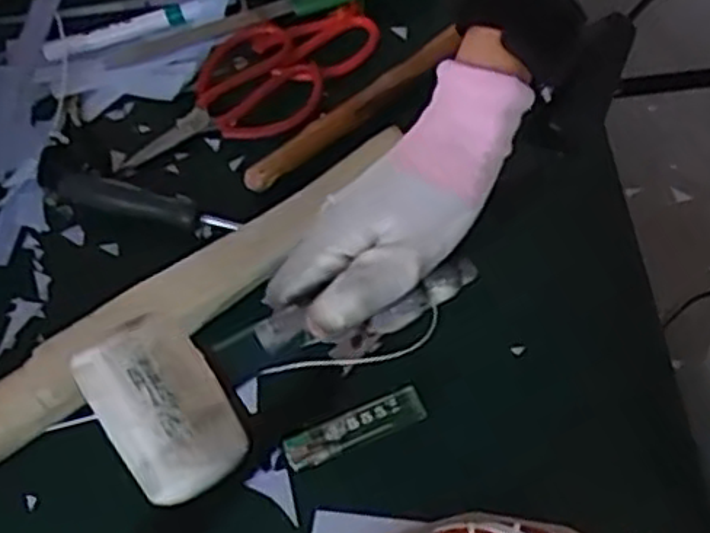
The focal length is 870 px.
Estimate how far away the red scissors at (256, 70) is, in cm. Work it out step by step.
Opposite edges: (114, 169), (378, 27)
Physical size across the view ≈ 22.6 cm
Apparent size = √((378 - 114)² + (169 - 27)²) = 300 px
Distance = focal length × physical size / apparent size = 870 × 22.6 / 300 = 65.5 cm
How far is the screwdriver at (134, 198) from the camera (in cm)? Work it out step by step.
Opposite edges: (42, 154), (235, 230)
Physical size across the view ≈ 14.9 cm
Apparent size = √((235 - 42)² + (230 - 154)²) = 207 px
Distance = focal length × physical size / apparent size = 870 × 14.9 / 207 = 62.6 cm
